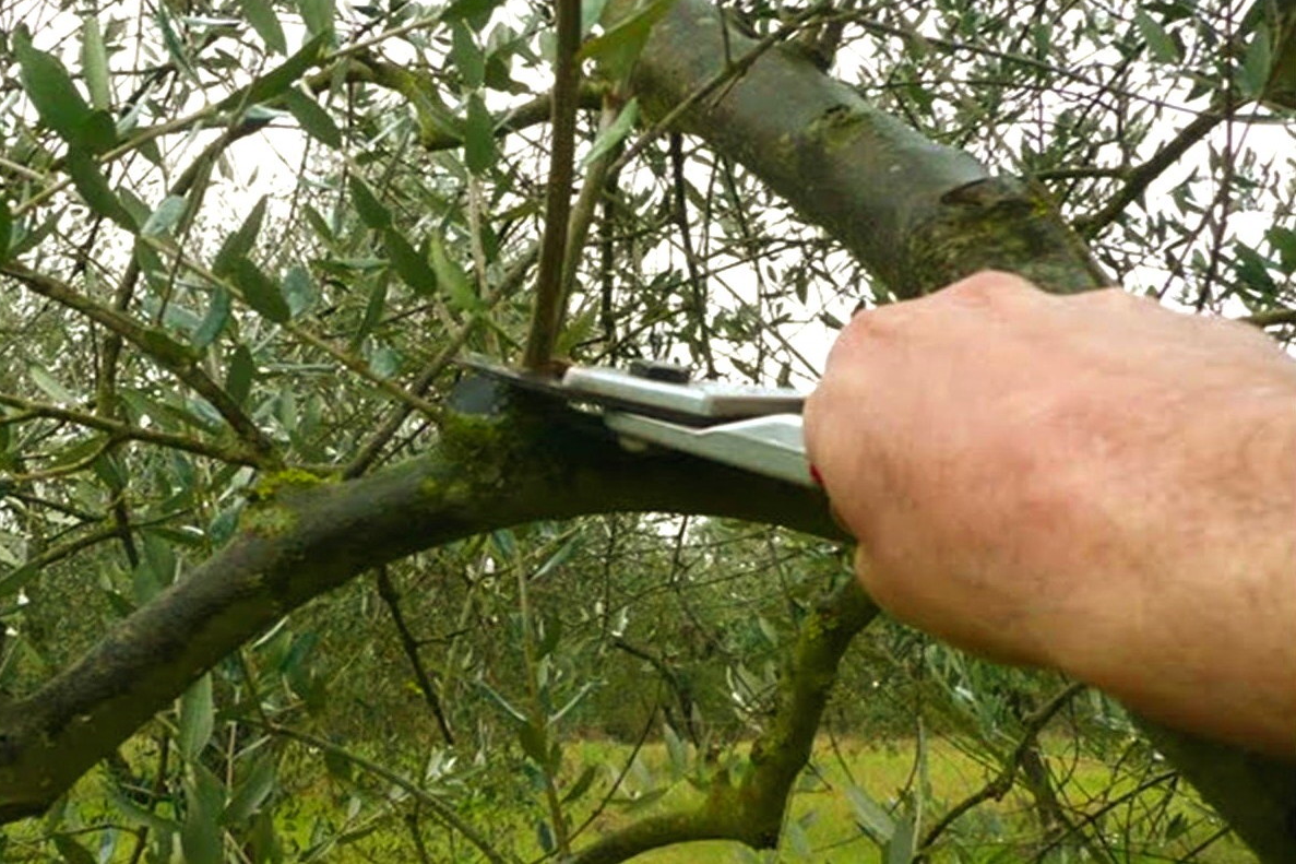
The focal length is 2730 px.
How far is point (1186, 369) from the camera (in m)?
0.90
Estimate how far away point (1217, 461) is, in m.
0.87
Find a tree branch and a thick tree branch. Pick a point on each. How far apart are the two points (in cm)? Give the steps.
Tree branch: at (1150, 172), depth ≈ 148.5 cm
Thick tree branch: at (851, 160), depth ≈ 128.1 cm
Gap in the image plane ≈ 19.0 cm
Depth gap = 148.5 - 128.1 = 20.4 cm
Straight-line distance = sqrt(gap in the image plane^2 + depth gap^2) = sqrt(19.0^2 + 20.4^2) = 27.9 cm
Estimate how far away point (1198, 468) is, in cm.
86.7
